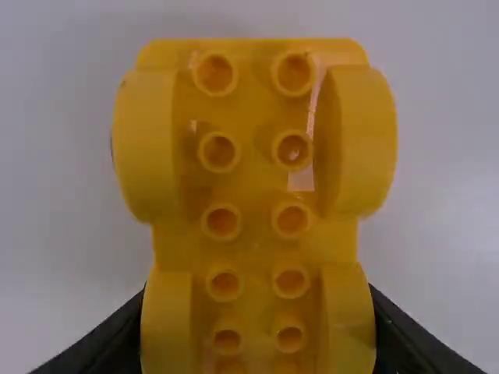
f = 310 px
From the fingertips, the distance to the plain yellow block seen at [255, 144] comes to 5.1 cm.
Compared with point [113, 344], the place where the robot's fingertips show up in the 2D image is higher.
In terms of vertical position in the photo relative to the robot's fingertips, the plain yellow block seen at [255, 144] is further up.
